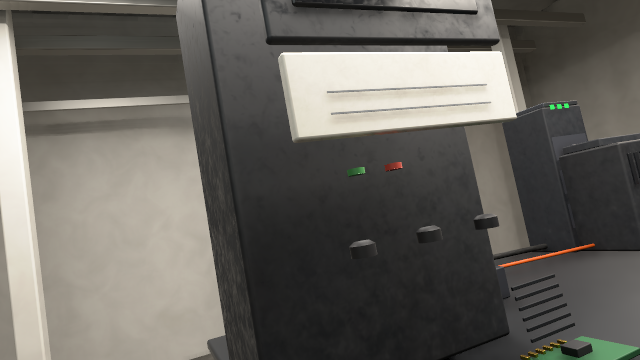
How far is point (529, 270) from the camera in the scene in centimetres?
229.6

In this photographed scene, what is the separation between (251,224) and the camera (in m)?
1.091

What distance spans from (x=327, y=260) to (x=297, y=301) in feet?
0.461

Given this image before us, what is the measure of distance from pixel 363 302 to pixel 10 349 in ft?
15.344

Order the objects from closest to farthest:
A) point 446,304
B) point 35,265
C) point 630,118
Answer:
1. point 446,304
2. point 35,265
3. point 630,118

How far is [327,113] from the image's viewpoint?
90.2 centimetres

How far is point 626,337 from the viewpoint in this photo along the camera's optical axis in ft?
3.876

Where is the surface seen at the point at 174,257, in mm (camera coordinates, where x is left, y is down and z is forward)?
(1757, 936, 4902)

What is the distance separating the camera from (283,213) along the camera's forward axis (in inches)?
44.47

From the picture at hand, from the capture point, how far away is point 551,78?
23.866 feet

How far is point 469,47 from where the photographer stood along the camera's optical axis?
5824mm

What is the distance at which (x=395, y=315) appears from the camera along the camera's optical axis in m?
1.211

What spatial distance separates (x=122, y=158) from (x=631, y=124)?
7.268m

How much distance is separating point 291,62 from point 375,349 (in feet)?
2.714

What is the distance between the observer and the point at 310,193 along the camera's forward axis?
3.837ft

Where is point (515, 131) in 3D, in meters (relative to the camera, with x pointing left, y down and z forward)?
(-1.371, -0.340, 2.846)

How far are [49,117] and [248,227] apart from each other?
15.287 ft

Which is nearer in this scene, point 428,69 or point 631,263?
point 428,69

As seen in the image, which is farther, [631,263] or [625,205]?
[625,205]

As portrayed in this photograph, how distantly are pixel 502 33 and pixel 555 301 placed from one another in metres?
4.523

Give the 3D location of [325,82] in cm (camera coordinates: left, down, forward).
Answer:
(-1.2, -21.9, 91.3)

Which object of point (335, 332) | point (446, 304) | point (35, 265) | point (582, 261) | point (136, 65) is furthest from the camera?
point (136, 65)
